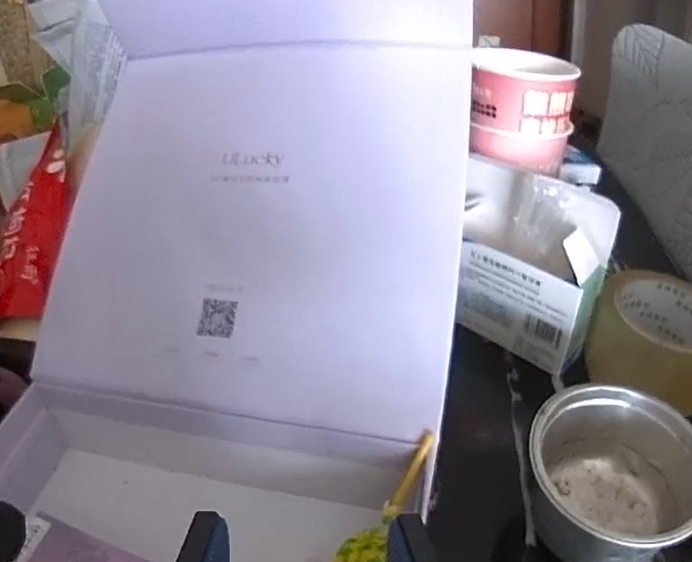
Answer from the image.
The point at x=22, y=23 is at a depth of 17.8in.
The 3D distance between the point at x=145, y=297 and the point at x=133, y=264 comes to 0.9in.
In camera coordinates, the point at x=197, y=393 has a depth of 10.2in.
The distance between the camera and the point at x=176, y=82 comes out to 12.9in.
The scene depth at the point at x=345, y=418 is 9.6in.
